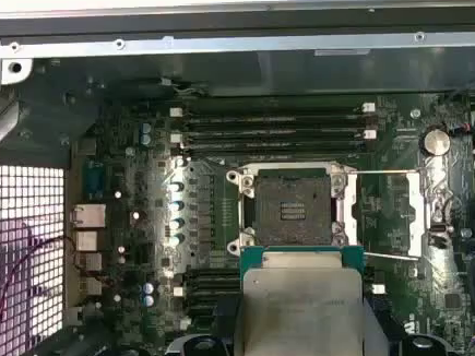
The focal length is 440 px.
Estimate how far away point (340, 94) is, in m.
0.343
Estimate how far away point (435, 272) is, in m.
0.334
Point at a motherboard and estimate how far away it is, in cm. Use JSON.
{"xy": [199, 178], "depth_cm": 34.2}
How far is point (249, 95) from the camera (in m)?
0.347
